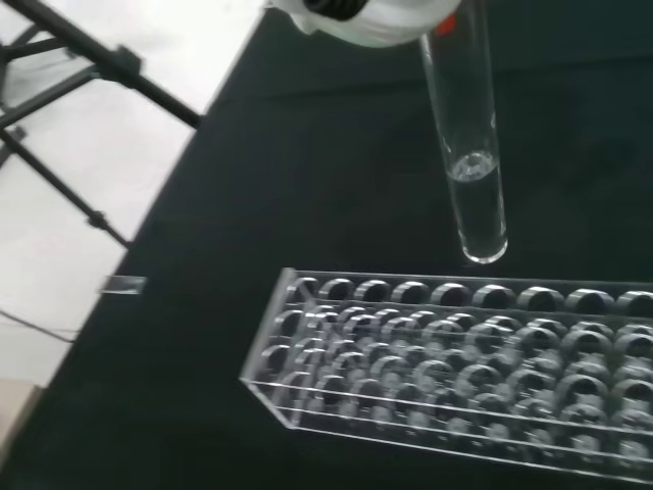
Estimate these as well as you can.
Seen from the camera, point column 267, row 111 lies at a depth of 65.5 cm.
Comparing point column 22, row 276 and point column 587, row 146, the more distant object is point column 22, row 276.
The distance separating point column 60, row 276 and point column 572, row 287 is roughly 149.4 cm.
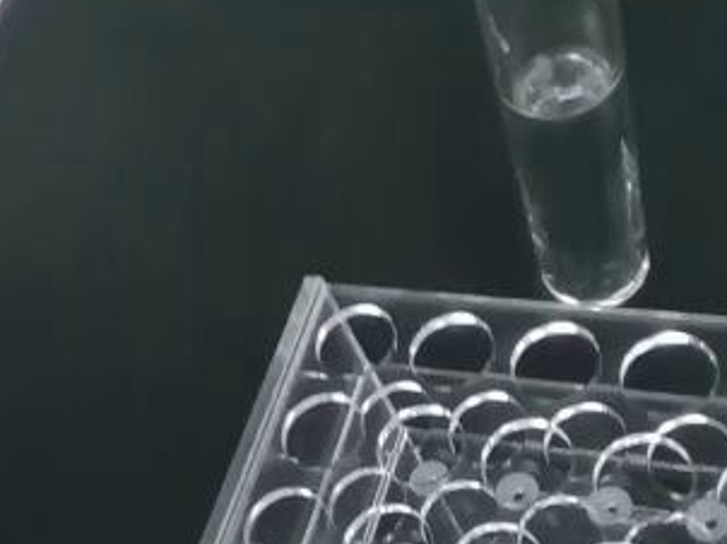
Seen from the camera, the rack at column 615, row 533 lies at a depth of 37.0 cm.
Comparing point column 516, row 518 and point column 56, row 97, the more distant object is point column 56, row 97.
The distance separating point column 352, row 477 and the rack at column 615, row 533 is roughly 7.0 cm.
